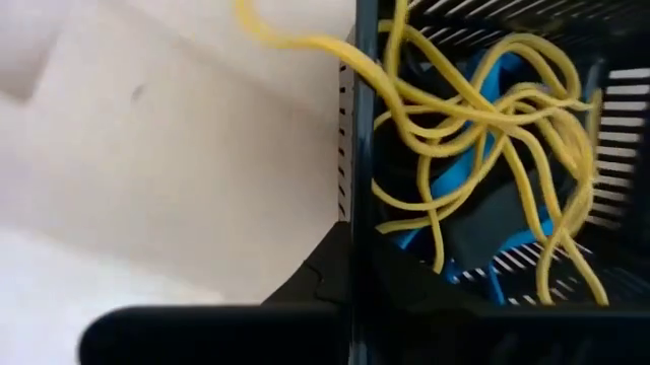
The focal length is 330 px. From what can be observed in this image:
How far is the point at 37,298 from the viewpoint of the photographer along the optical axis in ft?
0.436

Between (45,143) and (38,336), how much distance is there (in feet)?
0.276

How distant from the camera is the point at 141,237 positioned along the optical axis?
0.136 m

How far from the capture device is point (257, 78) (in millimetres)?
128

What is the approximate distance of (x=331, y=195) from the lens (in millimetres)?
152

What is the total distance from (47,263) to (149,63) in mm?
89

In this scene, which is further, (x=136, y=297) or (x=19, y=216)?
(x=136, y=297)

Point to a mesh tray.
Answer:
(348, 151)

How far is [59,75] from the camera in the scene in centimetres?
11.2

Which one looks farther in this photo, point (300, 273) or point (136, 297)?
point (136, 297)

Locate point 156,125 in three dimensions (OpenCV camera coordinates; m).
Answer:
(-0.063, -0.021, 0.124)

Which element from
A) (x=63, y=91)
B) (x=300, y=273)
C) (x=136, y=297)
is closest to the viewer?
(x=300, y=273)

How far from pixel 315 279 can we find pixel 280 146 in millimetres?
81

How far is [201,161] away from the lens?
0.435 ft

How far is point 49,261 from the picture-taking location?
12.9 cm

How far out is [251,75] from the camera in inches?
5.01

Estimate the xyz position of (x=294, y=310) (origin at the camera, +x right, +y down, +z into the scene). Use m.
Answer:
(-0.003, 0.014, 0.035)

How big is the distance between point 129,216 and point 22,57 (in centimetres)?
6.4
